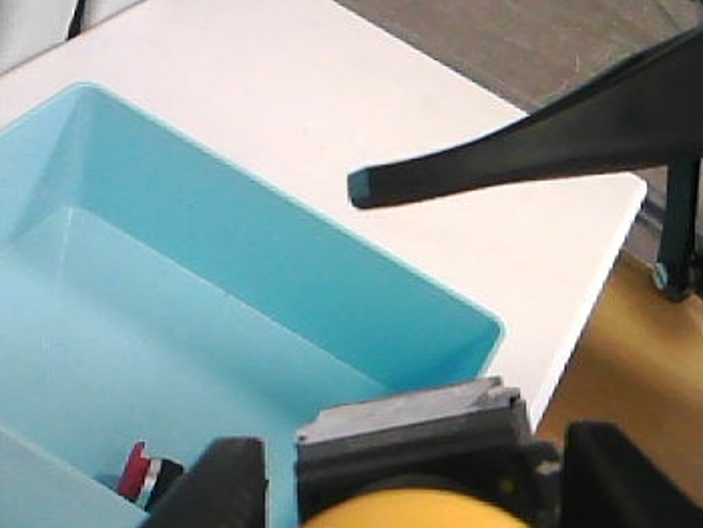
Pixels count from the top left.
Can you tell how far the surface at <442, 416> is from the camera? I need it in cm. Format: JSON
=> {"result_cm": 15.1}
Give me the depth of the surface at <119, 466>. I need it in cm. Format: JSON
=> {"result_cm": 57.9}
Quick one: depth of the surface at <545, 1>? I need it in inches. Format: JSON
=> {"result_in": 47.7}
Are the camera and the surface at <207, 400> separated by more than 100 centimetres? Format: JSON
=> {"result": false}
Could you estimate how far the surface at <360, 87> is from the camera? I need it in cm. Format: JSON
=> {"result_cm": 92.8}
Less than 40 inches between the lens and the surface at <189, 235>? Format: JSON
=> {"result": true}
